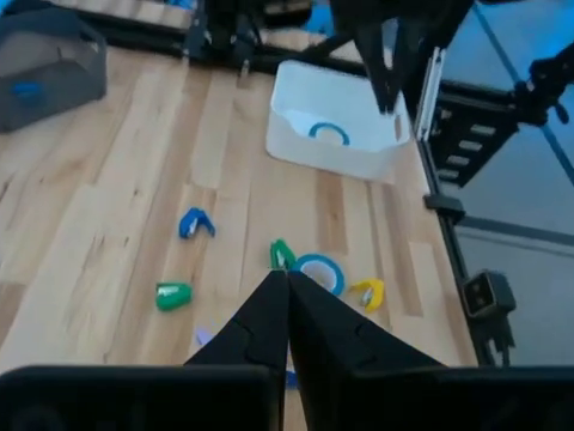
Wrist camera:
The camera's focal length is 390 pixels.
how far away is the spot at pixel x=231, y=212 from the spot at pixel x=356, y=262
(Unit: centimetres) Roughly 17.3 centimeters in a straight line.
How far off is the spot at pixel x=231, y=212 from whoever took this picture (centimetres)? I'd estimate 50.1 centimeters.
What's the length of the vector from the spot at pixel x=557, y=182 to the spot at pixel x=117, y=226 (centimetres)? I'd say 240.5 centimeters.
